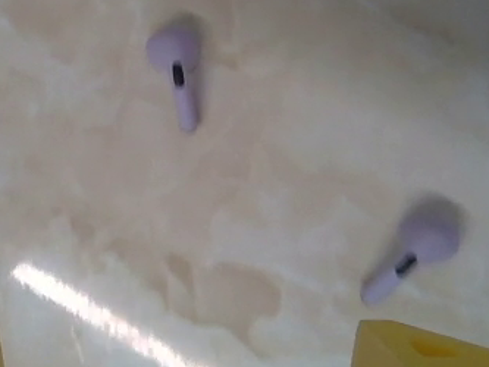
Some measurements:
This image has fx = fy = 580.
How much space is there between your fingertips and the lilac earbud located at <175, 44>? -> 0.106 m.
